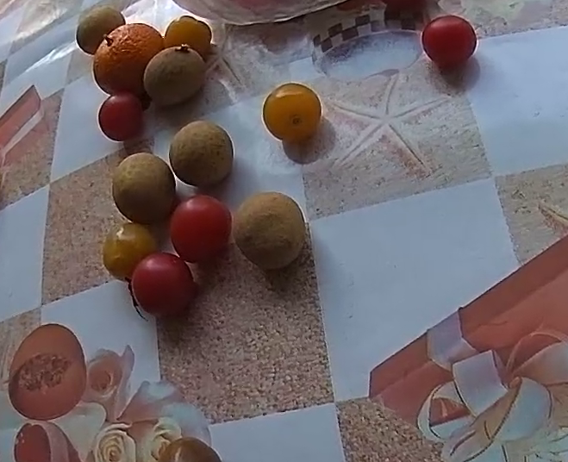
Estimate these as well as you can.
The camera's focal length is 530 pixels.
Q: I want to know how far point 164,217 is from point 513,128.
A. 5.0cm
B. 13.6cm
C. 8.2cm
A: B.
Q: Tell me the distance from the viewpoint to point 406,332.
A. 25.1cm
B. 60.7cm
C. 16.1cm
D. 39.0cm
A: C.
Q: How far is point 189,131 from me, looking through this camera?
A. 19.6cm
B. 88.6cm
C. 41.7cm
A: A.
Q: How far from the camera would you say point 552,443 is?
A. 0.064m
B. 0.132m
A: B.
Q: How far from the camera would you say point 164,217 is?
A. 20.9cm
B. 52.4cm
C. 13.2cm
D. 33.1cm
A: A.
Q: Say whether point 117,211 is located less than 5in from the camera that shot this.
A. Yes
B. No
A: B.
